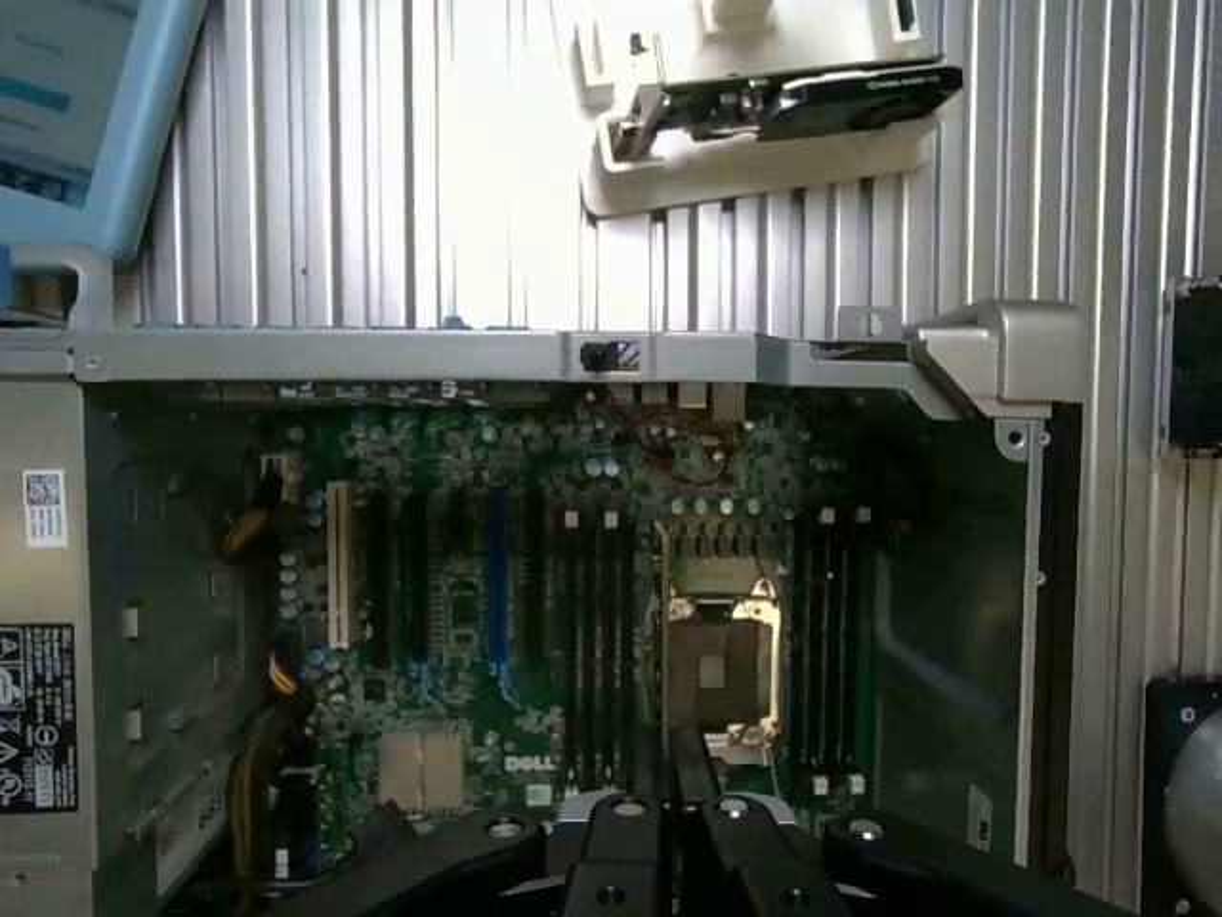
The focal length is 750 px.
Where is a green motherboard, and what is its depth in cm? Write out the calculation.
Location: (489, 568)
Edges: (278, 627), (867, 590)
Size in the image = sqrt((867 - 278)^2 + (627 - 590)^2) = 590 px
Actual size: about 32.1 cm
Depth = focal length * actual size / size in the image = 750 * 32.1 / 590 = 40.8 cm
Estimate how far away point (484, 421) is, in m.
0.40
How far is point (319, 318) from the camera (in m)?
0.41
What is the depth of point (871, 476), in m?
0.42
